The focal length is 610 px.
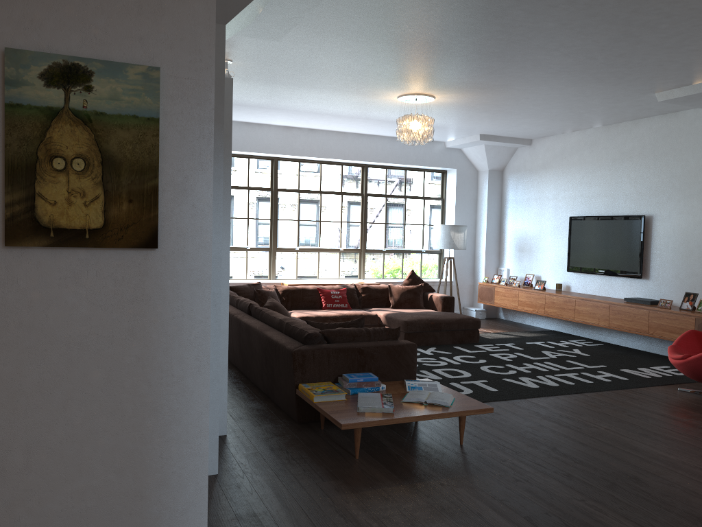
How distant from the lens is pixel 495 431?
4.40 metres

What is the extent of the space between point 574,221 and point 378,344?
17.4 feet

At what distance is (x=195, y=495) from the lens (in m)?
2.17

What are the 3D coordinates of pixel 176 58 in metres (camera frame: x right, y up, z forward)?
(-0.59, 0.69, 2.06)

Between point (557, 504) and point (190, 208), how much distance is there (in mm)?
2481

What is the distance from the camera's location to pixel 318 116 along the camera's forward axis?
8.34 m

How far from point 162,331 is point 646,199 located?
732cm

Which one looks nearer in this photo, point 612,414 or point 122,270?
point 122,270

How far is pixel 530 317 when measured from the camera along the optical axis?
9.83 m

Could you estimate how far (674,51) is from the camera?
5.07 m

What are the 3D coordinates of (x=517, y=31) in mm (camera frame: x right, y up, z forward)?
(1283, 1785, 4690)

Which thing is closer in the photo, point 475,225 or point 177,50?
point 177,50

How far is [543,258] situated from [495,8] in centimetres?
595

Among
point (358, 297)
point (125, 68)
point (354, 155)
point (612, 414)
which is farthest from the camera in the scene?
point (354, 155)

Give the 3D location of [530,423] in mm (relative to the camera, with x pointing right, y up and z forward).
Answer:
(1372, -1215, 4635)

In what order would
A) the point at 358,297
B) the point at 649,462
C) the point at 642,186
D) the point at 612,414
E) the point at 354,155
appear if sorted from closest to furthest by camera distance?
the point at 649,462 < the point at 612,414 < the point at 642,186 < the point at 358,297 < the point at 354,155

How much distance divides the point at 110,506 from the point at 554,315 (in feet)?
24.9

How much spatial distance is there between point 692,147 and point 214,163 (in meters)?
6.21

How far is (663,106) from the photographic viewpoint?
7.15m

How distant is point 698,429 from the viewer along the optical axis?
458cm

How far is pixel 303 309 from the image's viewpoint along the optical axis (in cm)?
838

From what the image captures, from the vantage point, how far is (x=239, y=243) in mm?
9386

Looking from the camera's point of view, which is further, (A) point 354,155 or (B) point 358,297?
(A) point 354,155
